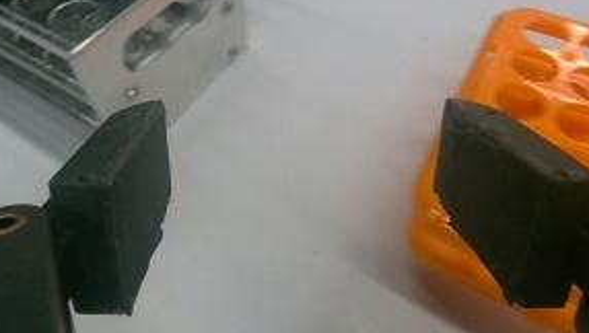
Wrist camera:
Of the surface at (433,68) and the surface at (289,202), nearest the camera position is the surface at (289,202).
The camera is separated from the surface at (513,229) by three inches.
The depth of the surface at (482,212) is four inches.
In camera coordinates, the surface at (503,103) has a depth of seven inches.
The surface at (482,212) lies at a distance from the surface at (433,68) of about seven inches.
The distance separating the surface at (289,202) and the surface at (513,229) is roughly five inches.
When the surface at (122,11) and the surface at (15,134) are compared by distance to the camera, the closer is the surface at (122,11).
The segment joining the surface at (503,103) and the surface at (122,11) has a length of six inches.
